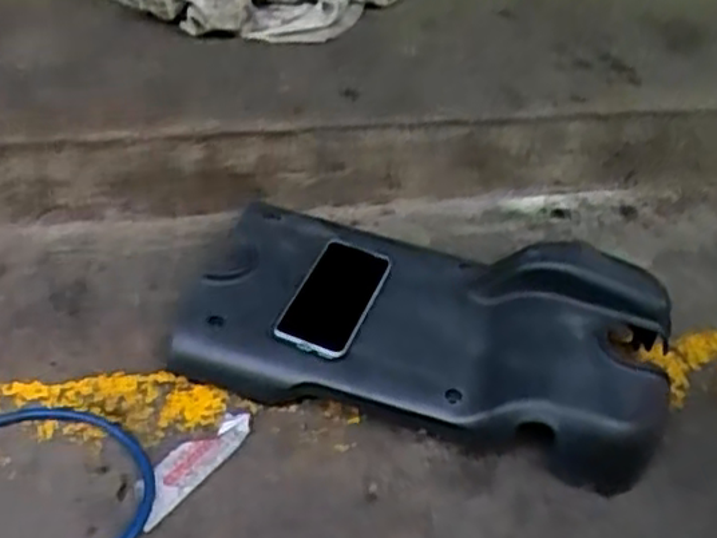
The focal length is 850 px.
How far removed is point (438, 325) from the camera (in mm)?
861

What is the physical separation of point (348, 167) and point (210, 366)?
315 millimetres

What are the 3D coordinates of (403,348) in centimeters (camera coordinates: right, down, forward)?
(4.4, 7.8, 83.7)

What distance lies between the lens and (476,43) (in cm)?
110.0

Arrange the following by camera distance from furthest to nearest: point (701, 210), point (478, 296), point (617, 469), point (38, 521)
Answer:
1. point (701, 210)
2. point (478, 296)
3. point (617, 469)
4. point (38, 521)

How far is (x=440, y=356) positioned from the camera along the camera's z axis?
2.725 feet

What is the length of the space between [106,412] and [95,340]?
96 millimetres

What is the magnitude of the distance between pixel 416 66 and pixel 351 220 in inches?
7.94

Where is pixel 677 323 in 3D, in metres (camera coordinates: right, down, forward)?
(0.358, 0.061, 0.976)

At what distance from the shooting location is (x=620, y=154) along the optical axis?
3.495 feet

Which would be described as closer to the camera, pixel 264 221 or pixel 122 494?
pixel 122 494

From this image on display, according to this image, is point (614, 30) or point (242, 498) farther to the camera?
point (614, 30)

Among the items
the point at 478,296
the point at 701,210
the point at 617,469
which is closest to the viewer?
the point at 617,469

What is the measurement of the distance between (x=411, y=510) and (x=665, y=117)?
1.875 ft

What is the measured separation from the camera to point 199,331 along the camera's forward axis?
851 mm

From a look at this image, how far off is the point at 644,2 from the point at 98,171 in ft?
2.484

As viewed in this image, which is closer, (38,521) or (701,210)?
(38,521)

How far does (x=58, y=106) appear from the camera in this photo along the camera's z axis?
0.909m

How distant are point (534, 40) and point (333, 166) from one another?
1.147 ft

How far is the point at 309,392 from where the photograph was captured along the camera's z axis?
840 mm

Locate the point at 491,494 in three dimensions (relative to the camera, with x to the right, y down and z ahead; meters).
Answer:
(0.125, 0.212, 0.806)

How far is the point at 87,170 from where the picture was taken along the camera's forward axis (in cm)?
92.5

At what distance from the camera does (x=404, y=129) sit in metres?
0.980
